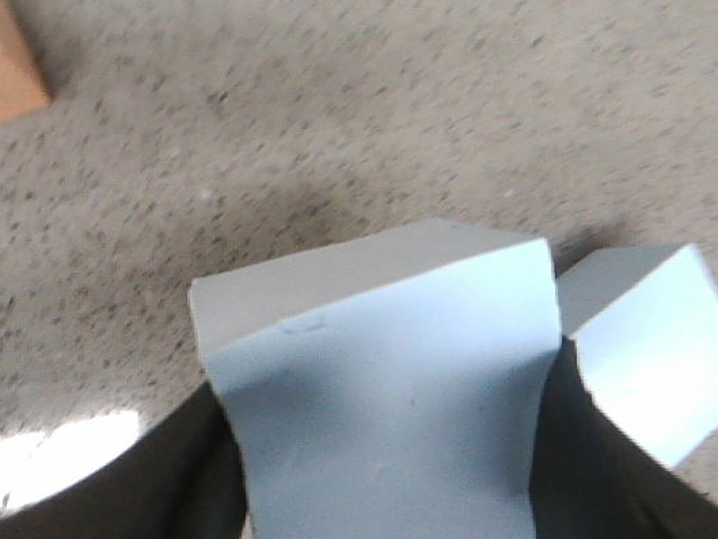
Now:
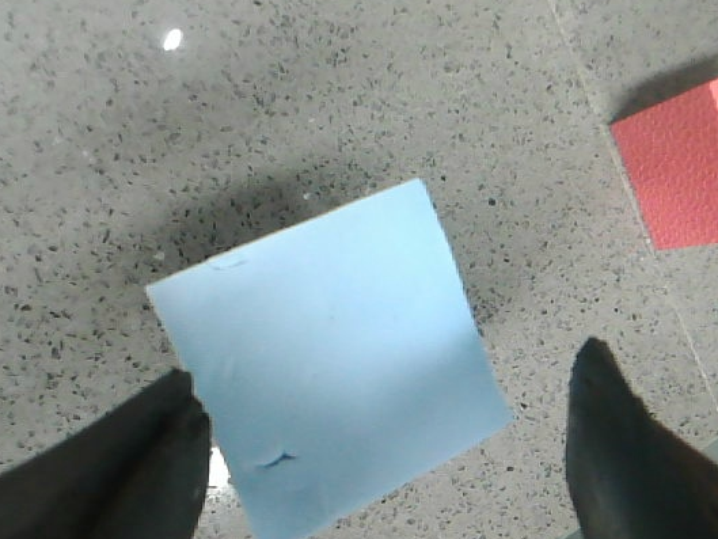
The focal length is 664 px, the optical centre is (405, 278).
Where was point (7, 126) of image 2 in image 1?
[393, 85]
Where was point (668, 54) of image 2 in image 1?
out of view
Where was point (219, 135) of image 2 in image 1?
[548, 134]
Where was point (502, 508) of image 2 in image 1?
hidden
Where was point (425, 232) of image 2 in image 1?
moved
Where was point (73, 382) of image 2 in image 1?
hidden
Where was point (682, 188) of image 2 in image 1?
out of view
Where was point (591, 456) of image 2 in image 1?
on the gripper
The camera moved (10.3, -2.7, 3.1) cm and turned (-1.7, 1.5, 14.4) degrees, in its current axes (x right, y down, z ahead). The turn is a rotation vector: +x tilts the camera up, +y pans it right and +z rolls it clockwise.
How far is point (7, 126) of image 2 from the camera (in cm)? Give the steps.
Match in image 1: (393, 85)
Lens distortion: small
With the camera's turn undone = (393, 85) rotated by (1.7, -1.5, -14.4) degrees = (325, 75)
Shift in x = 325 - 7 = 318 px
Pixels from centre = 325 - 405 = -80 px
Depth = (focal length * move right - pixels from centre * move ahead) / shift = (664 * 10.3 - (-80) * 3.1) / 318 = (6839.2 - (-248)) / 318 = 7087.2 / 318 = 22.3 cm
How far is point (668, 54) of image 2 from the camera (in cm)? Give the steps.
Match in image 1: out of view, so can't triangulate
Depth ~ 30.6 cm
